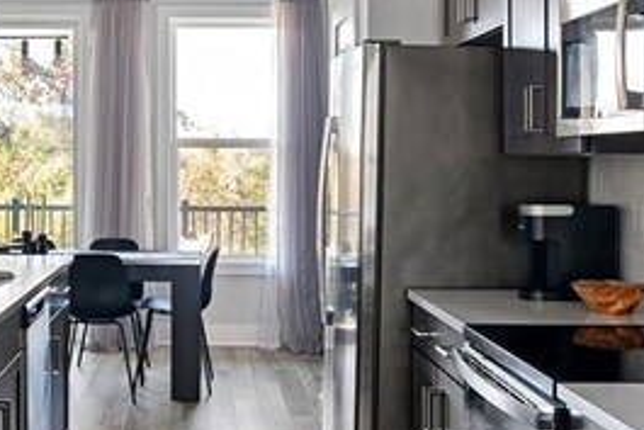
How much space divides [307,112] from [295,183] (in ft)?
1.59

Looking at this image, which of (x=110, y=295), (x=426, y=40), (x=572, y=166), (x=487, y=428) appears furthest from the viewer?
(x=110, y=295)

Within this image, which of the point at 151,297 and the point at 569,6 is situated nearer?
the point at 569,6

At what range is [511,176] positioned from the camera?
3.63 metres

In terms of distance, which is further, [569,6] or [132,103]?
[132,103]

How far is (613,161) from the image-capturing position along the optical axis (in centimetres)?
357

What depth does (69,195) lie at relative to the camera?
24.4 feet

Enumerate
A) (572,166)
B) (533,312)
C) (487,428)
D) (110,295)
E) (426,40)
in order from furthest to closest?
(110,295) → (426,40) → (572,166) → (533,312) → (487,428)

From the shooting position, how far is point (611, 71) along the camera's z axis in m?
2.56

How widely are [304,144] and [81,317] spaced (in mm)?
2243

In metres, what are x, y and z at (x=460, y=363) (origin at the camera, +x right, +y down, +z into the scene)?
(0.36, 0.39, 2.93)

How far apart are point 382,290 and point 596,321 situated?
81 centimetres

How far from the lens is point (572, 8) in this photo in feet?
9.18

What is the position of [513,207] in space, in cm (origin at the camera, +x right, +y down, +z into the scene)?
(63, -3, 364)

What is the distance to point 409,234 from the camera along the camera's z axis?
3.60 metres

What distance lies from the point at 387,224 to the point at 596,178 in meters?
0.73

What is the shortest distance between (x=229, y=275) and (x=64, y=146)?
4.86ft

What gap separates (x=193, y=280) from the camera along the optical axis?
580 centimetres

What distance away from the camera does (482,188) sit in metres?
3.62

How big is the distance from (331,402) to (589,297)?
123 cm

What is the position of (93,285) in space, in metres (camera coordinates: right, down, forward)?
(-1.21, 0.37, 5.60)

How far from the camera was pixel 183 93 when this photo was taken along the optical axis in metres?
7.49

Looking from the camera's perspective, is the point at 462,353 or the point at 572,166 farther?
the point at 572,166
